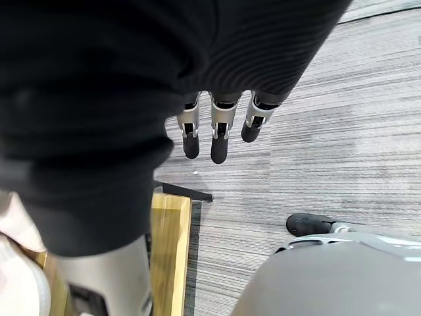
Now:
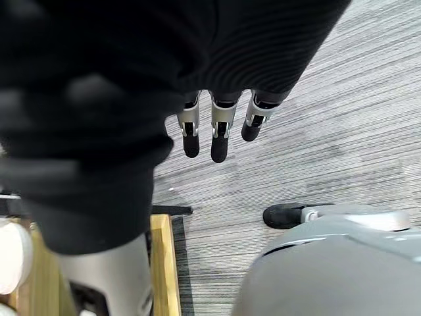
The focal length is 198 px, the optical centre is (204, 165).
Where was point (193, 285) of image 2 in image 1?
[199, 271]
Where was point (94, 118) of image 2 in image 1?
on the gripper
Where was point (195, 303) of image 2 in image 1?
[197, 288]
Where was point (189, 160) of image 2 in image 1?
hidden
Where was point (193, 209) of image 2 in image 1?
[214, 198]
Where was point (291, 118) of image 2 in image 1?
[340, 126]
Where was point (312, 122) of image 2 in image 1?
[363, 135]
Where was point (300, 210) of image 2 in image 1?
[330, 225]
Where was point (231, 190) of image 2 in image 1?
[258, 188]
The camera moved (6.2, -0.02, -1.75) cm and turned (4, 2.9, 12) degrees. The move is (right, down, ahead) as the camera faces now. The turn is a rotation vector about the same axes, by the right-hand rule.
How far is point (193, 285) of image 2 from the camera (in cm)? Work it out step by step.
In image 1: (199, 271)
Lens distortion: small
With the camera's turn undone = (199, 271) rotated by (-4, -2.9, -12) degrees = (213, 289)
Disparity in x = 213 − 193 = 20 px
Pixels from centre = 213 − 204 = 9 px
Depth = (focal length × move right − pixels from centre × move ahead) ÷ disparity = (198 × 6.2 − 9 × (-1.75)) ÷ 20 = (1227.6 − (-15.75)) ÷ 20 = 1243.35 ÷ 20 = 62.2 cm
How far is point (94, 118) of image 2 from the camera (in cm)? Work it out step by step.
In image 1: it moves with the camera, so can't triangulate
Depth by eye ≈ 4.4 cm
